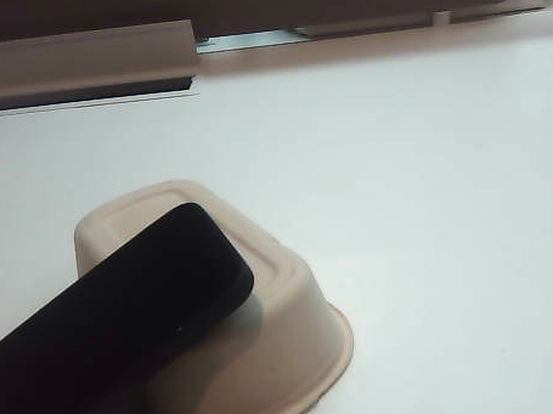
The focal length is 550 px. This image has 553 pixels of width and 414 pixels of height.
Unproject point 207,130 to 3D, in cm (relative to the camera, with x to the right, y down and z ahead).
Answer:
(-6.6, -7.3, 54.4)

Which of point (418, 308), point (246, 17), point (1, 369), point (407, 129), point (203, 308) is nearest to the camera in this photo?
point (203, 308)

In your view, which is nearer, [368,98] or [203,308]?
[203,308]

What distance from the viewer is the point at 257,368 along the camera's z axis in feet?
0.796

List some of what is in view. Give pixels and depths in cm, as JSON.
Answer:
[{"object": "phone", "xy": [88, 336], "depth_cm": 23.6}]

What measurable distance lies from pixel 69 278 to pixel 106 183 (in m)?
0.126

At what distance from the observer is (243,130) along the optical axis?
1.745 feet

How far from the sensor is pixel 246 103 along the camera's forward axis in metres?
0.589

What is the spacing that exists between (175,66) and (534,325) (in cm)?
56.6

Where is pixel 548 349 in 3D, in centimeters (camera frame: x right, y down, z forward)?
(13.3, 6.9, 25.8)

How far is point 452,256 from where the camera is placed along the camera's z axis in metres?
0.329

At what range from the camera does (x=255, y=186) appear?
43.7cm

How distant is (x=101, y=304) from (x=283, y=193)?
200 millimetres

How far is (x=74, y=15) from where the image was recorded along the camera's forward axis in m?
0.726

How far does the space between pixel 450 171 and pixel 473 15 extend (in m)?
0.409

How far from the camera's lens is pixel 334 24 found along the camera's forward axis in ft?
2.406

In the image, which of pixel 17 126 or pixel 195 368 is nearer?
pixel 195 368

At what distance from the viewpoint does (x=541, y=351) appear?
258 millimetres
